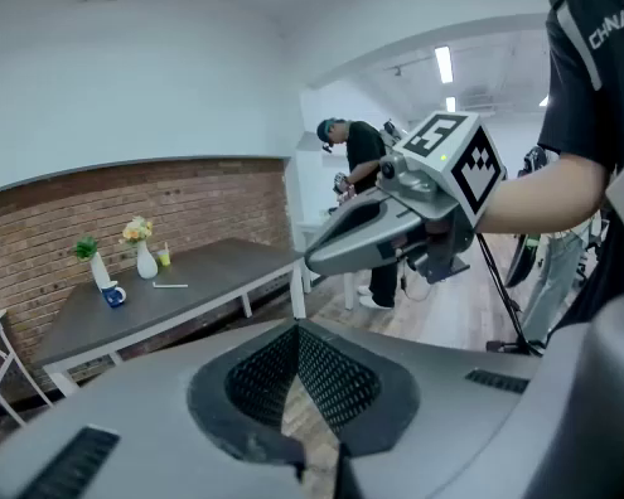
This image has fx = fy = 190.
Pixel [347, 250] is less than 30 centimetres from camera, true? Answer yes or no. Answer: Yes.
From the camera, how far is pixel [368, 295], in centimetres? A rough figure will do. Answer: The camera is 183 centimetres from pixel [368, 295].
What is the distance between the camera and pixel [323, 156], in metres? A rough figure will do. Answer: About 2.03 metres from the camera.
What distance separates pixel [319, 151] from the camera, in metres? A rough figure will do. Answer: Roughly 1.95 metres.
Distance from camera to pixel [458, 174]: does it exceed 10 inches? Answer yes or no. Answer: No.
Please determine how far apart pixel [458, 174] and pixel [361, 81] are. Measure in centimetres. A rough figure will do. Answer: ~406 centimetres
